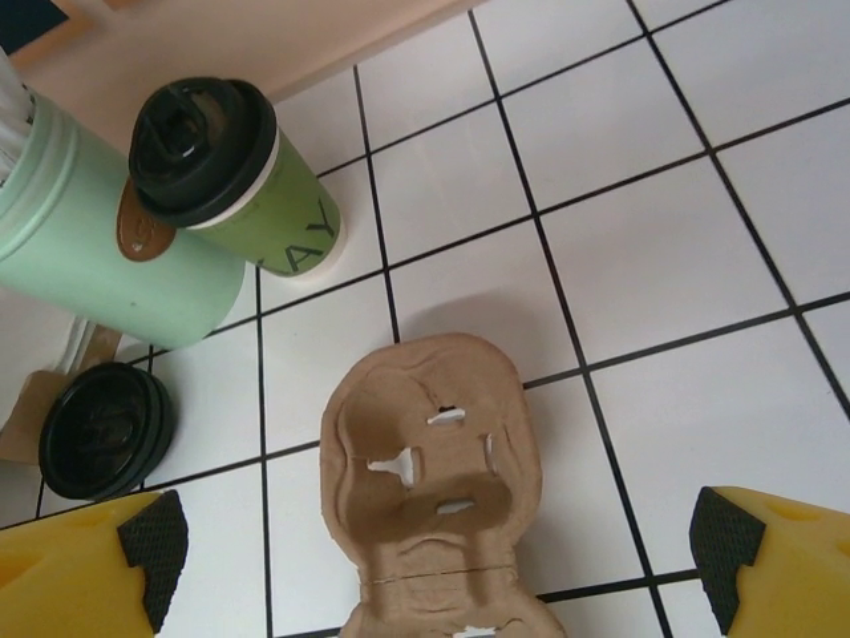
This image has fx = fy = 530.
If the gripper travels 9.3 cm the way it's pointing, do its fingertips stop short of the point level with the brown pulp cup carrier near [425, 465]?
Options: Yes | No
Yes
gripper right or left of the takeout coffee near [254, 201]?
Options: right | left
right
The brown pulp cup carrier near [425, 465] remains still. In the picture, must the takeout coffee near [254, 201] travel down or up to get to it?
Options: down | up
down
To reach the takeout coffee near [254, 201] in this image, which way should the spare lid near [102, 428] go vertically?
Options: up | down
up
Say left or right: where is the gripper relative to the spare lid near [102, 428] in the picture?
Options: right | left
right
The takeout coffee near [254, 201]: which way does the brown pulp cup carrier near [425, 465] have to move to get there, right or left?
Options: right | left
left
